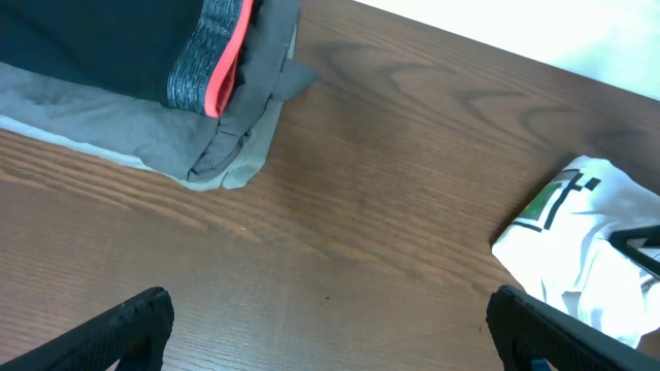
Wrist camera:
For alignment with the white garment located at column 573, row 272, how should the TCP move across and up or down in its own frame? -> Move the gripper 10.4 inches right and 6.8 inches down.
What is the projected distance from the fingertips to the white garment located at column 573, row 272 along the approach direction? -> 8.4 inches from the fingertips.
